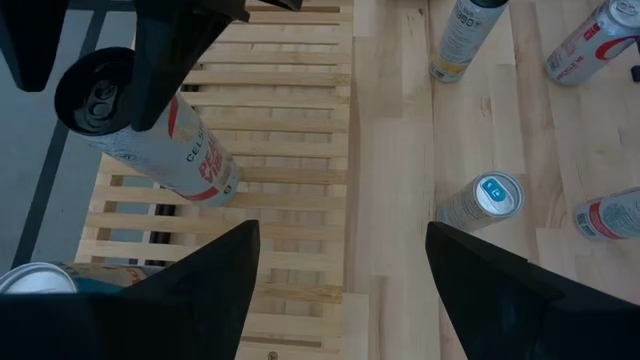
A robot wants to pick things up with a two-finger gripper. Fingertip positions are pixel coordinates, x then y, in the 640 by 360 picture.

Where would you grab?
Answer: [[466, 173], [503, 230]]

